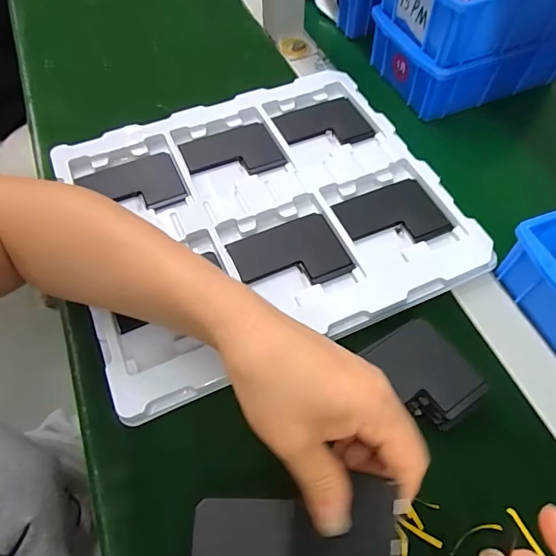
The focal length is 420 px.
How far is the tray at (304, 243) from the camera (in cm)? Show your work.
Opposite edges: (100, 349), (486, 231)
Actual size ≈ 36.7 cm
Size in pixels = √((486 - 100)² + (349 - 231)²) = 404 px
Depth = focal length · actual size / size in pixels = 420 · 36.7 / 404 = 38.2 cm
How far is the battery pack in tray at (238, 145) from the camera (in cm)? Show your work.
Opposite edges: (187, 167), (274, 142)
Actual size ≈ 9.0 cm
Size in pixels = √((274 - 187)² + (167 - 142)²) = 91 px
Depth = focal length · actual size / size in pixels = 420 · 9.0 / 91 = 41.5 cm
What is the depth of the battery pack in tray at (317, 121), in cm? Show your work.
Opposite edges: (282, 136), (364, 117)
Actual size ≈ 8.8 cm
Size in pixels = √((364 - 282)² + (136 - 117)²) = 84 px
Depth = focal length · actual size / size in pixels = 420 · 8.8 / 84 = 44.0 cm
